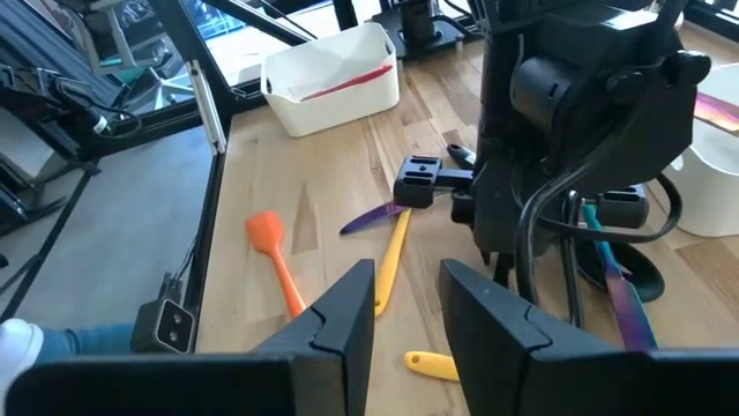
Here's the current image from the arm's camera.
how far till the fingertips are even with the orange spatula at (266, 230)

0.305 meters

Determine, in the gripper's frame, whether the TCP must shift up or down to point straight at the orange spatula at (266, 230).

down

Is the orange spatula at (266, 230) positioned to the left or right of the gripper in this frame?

left

